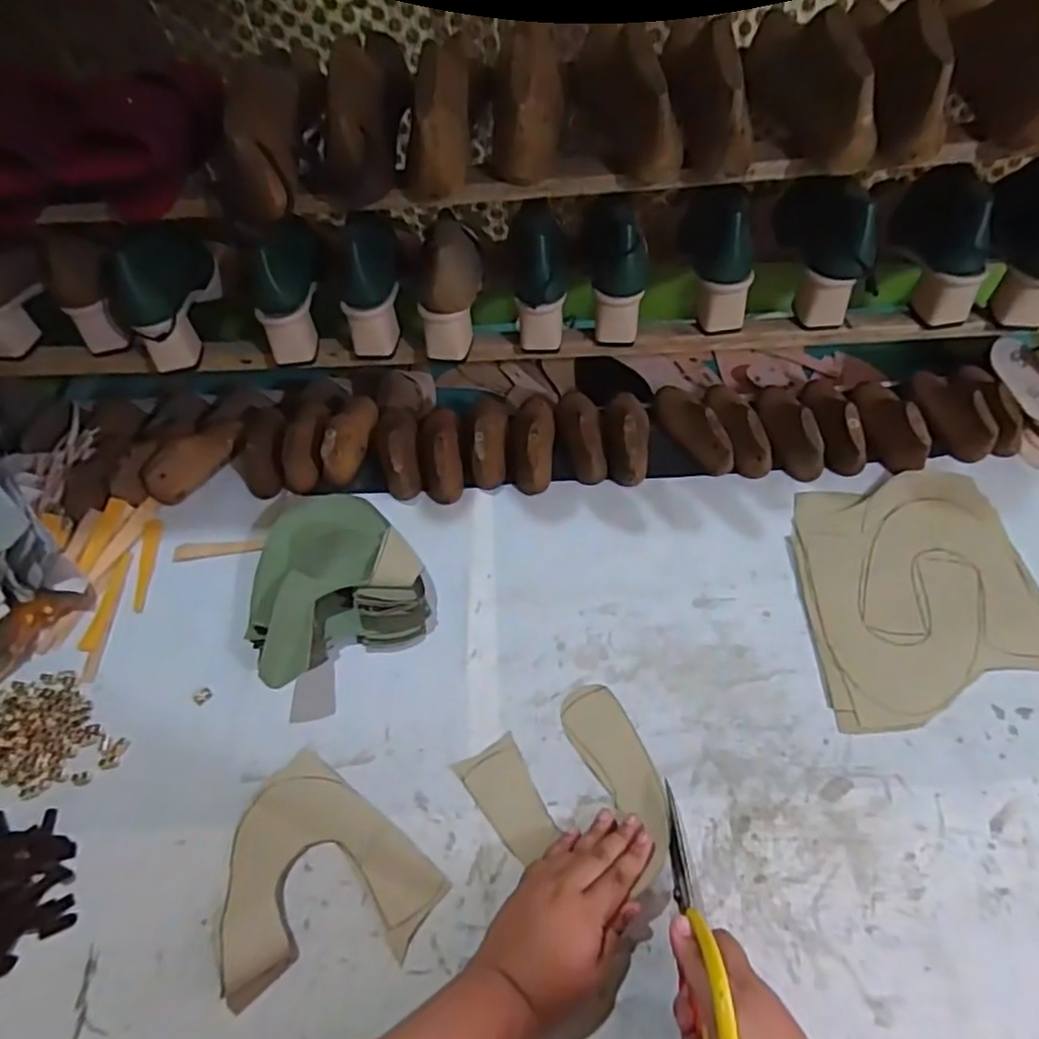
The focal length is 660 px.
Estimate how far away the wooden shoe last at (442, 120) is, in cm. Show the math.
Edges: (448, 40), (434, 200)
True span ~ 13.9 cm
Span in the image = sqrt((448 - 434)**2 + (200 - 40)**2) = 161 px
Depth = focal length * true span / span in the image = 660 * 13.9 / 161 = 57.0 cm
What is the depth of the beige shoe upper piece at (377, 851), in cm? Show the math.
Edges: (394, 823), (228, 1008)
True span ~ 19.7 cm
Span in the image = sqrt((394 - 228)**2 + (1008 - 823)**2) = 249 px
Depth = focal length * true span / span in the image = 660 * 19.7 / 249 = 52.2 cm
